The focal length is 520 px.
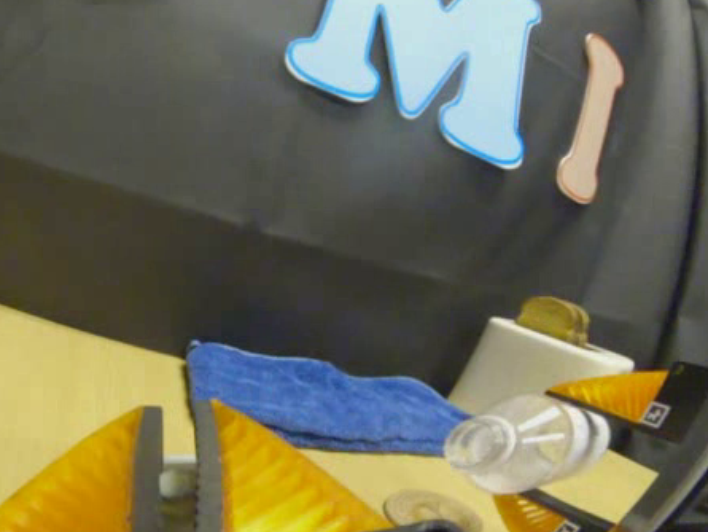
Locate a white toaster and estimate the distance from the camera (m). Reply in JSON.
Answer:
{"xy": [527, 354], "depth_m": 0.642}

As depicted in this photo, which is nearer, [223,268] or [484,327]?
[223,268]

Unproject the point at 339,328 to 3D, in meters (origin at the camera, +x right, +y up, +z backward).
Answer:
(-0.015, -0.088, -0.634)

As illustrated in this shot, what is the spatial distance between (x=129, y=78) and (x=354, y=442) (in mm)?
473

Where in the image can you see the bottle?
(521, 443)

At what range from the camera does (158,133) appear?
475 millimetres

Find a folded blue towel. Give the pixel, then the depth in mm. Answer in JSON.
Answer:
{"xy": [322, 399], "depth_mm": 517}

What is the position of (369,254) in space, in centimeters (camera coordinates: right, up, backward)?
(2.0, 1.6, -62.4)

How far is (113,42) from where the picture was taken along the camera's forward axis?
1.409ft

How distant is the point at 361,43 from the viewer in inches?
21.98

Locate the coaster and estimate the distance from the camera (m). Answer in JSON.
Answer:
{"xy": [431, 508], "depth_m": 0.394}

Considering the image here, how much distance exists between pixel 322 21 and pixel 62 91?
1.022 feet

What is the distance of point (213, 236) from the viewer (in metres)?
0.53

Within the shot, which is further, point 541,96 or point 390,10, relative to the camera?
point 541,96

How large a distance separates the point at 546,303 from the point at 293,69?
0.47 meters

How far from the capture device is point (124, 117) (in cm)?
45.5

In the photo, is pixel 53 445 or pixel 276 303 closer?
pixel 53 445

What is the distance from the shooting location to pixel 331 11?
1.747 ft

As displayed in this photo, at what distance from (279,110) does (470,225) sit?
31.7 centimetres

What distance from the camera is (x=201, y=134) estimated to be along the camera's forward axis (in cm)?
49.7

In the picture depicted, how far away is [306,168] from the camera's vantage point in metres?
0.56
